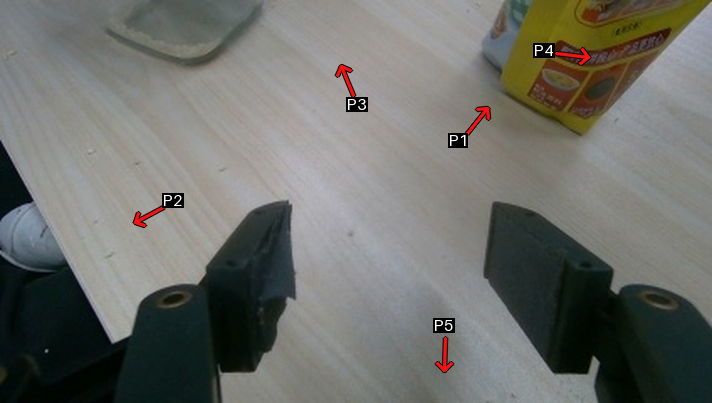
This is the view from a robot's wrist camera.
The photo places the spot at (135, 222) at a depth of 14.3cm.
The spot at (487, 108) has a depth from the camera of 17.9cm.
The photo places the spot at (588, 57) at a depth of 13.8cm.
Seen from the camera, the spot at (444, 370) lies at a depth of 11.9cm.
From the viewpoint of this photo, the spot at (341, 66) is 19.1cm away.
